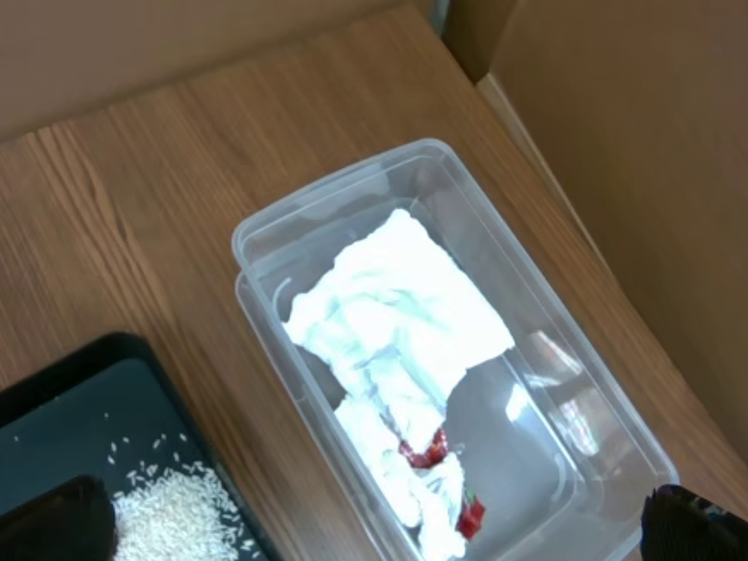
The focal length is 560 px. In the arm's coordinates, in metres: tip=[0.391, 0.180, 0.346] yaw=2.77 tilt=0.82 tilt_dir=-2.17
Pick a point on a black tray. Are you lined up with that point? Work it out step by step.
Black tray: pixel (33, 438)
Spot straight below the gripper: (269, 504)
Gap right in the picture ≈ -0.170 m
Gap up in the picture ≈ 0.042 m
Picture right, in the arm's axes = (cos(yaw), sin(yaw)) = (cos(2.77), sin(2.77)) = (-0.932, 0.363)
Picture up, in the arm's axes = (-sin(yaw), cos(yaw)) = (-0.363, -0.932)
Move = gap right · picture right + gap up · picture up = -0.170 · (-0.932, 0.363) + 0.042 · (-0.363, -0.932) = (0.143, -0.101) m
Target = tip + move = (0.391, 0.180) + (0.143, -0.101) = (0.534, 0.079) m
Distance to move = √(0.143² + (-0.101)²) = 0.175 m
Lined up (within 0.02 m)? 0.175 ≥ 0.02, so no
